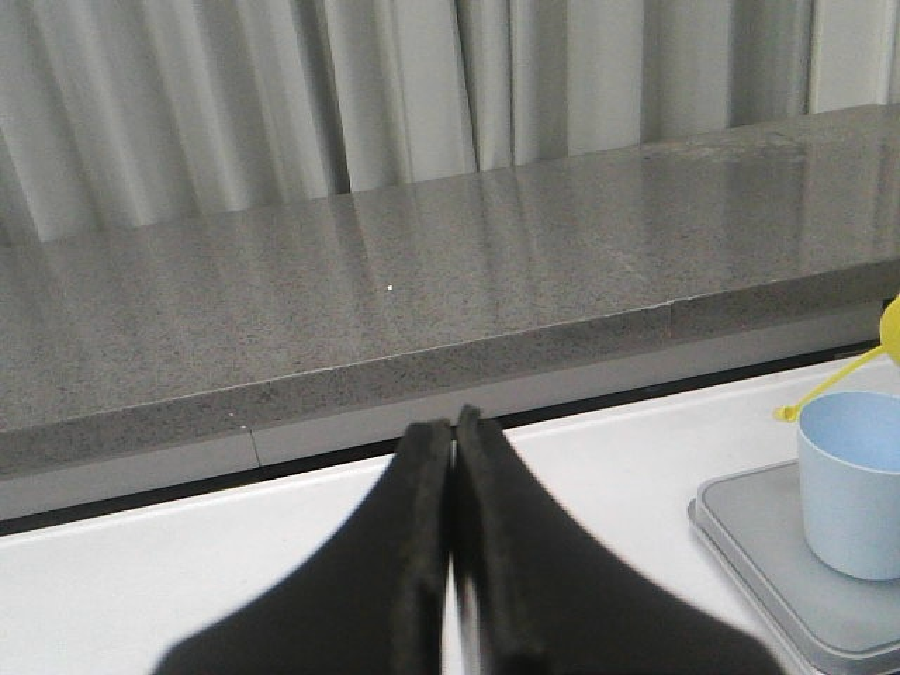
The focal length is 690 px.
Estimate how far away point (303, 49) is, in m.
1.061
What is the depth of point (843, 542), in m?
0.374
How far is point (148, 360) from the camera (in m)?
0.629
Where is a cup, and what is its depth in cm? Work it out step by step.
Location: (848, 432)
Edges: (849, 391), (849, 574)
Span in the image = 574 - 391 = 183 px
Actual span ≈ 10.0 cm
Depth = focal length · actual span / span in the image = 690 · 10.0 / 183 = 37.7 cm
